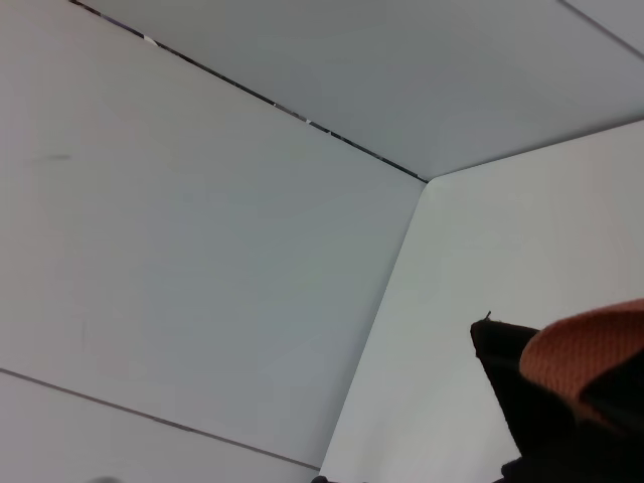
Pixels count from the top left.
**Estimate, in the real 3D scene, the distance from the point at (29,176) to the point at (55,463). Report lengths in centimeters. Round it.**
roughly 32cm

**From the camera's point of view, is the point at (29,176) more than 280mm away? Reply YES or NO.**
YES

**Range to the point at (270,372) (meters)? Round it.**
roughly 0.77m

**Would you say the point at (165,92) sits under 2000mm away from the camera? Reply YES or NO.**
YES

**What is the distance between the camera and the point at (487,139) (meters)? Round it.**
roughly 0.67m

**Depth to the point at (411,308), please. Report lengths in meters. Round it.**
roughly 0.74m

